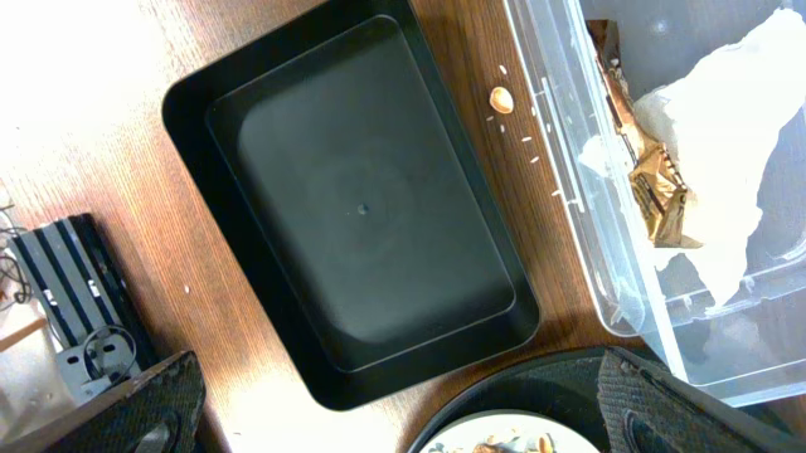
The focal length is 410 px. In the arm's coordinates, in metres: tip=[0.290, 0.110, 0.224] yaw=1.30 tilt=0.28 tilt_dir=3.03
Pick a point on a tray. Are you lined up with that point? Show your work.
Tray: at (315, 126)
Where the gripper would land: (416, 217)
Error right in the image ≈ -0.078 m
Error up in the image ≈ 0.070 m
Image right, in the arm's axes = (cos(yaw), sin(yaw)) = (cos(1.30), sin(1.30)) = (0.267, 0.964)
Image up, in the arm's axes = (-sin(yaw), cos(yaw)) = (-0.964, 0.267)
Move = error right × image right + error up × image up = -0.078 × (0.267, 0.964) + 0.070 × (-0.964, 0.267) = (-0.088, -0.057) m
Target = tip + move = (0.290, 0.110) + (-0.088, -0.057) = (0.202, 0.053) m
Length of the move = √((-0.088)² + (-0.057)²) = 0.105 m
Lined up (within 0.02 m)? 0.105 ≥ 0.02, so no
